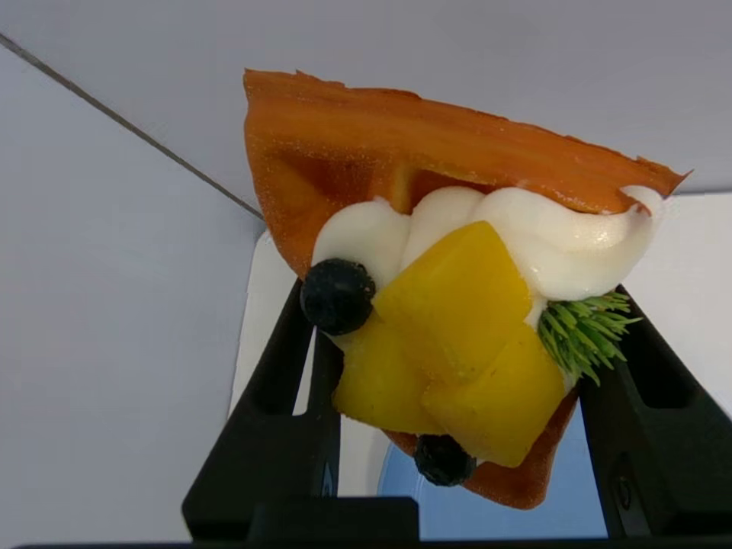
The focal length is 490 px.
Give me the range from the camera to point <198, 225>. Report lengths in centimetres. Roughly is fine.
35cm.
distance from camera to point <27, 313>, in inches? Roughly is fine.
10in.
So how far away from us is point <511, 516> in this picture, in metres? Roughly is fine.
0.27m.
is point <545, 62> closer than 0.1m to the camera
Nope.
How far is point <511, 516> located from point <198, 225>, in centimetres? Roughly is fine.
27cm.
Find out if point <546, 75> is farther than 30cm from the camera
Nope.
